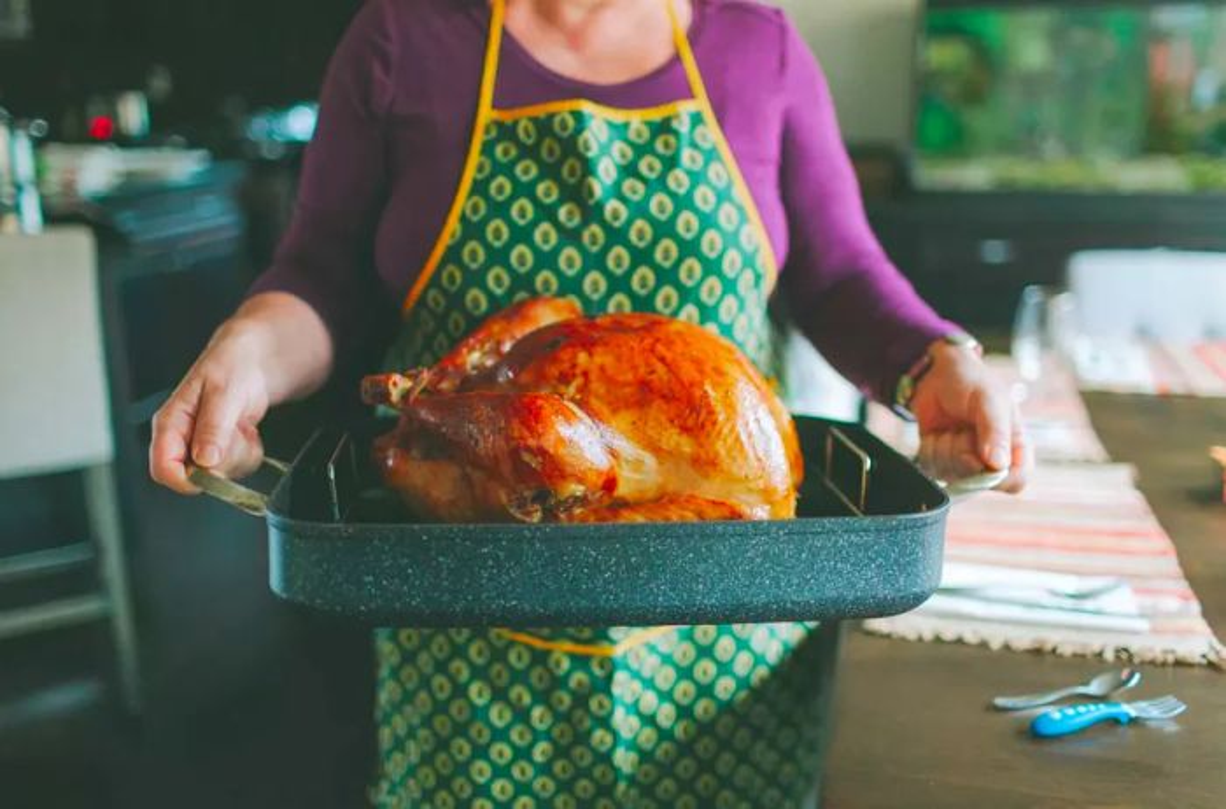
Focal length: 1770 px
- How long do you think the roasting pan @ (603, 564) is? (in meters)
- about 0.458 m
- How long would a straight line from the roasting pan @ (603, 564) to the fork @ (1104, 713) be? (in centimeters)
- about 45.7 cm
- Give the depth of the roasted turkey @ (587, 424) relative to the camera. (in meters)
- about 1.205 m
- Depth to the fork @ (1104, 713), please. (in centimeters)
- about 131.0 cm
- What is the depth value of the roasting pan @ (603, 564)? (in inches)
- about 42.3 in
